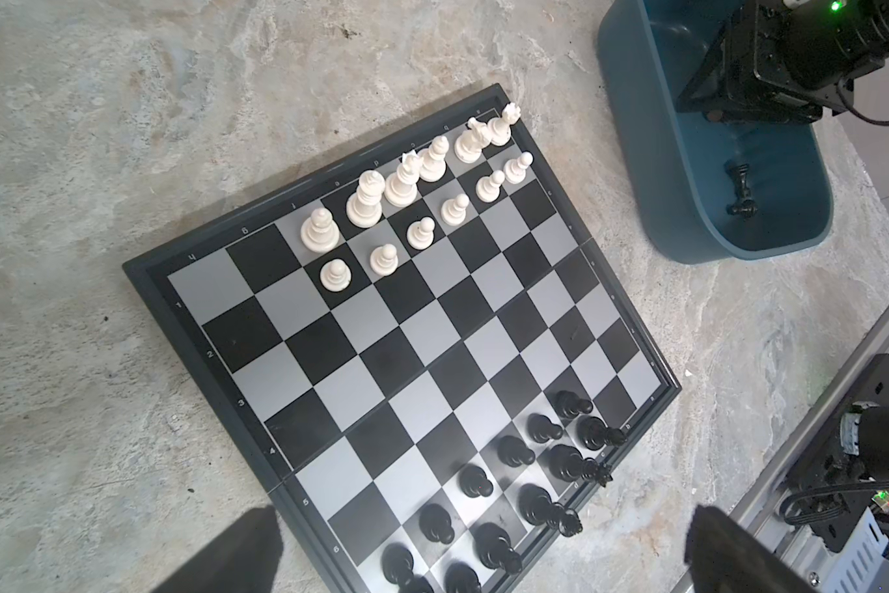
In pixel coordinates where y counts downward from the top row, which of the black chessman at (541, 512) or the pawn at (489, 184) has the smaller y value?
=> the pawn
Cropping away the lower part of the picture bit by bit, which of the pawn or the black chessman is the last to remain?
=> the pawn
